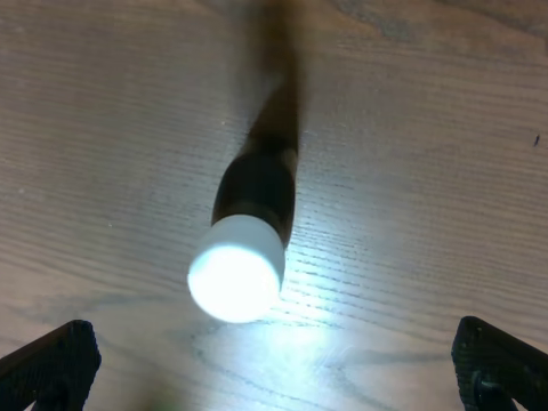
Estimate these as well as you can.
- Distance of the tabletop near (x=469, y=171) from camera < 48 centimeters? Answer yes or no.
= Yes
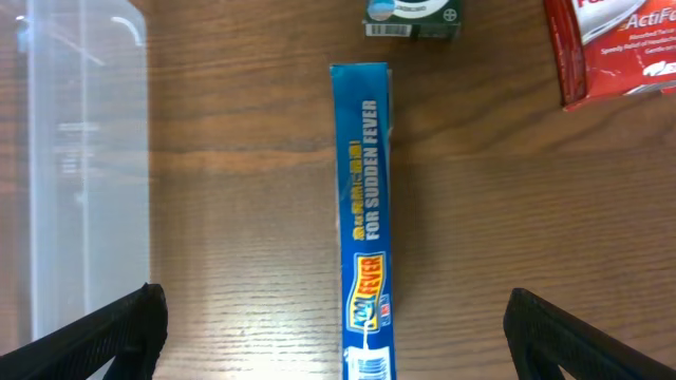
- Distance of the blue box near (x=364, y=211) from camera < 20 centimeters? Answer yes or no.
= Yes
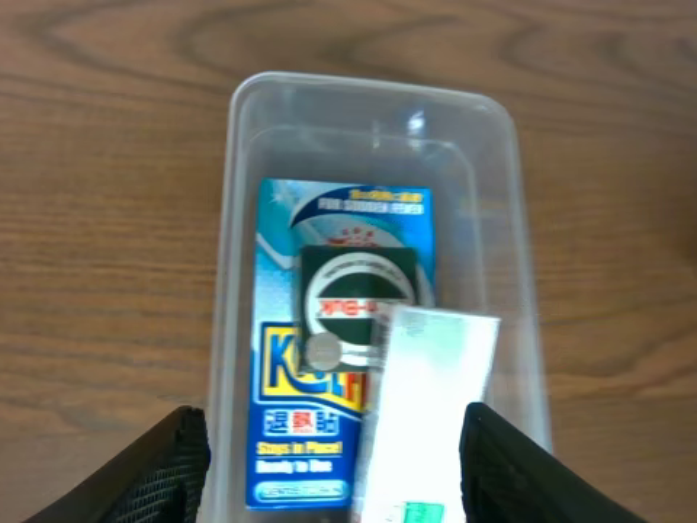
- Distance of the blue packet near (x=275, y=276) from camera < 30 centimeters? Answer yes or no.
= Yes
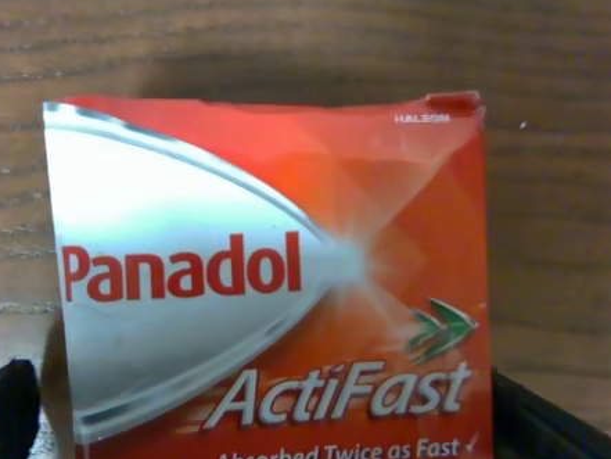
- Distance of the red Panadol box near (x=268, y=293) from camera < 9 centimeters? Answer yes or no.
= Yes
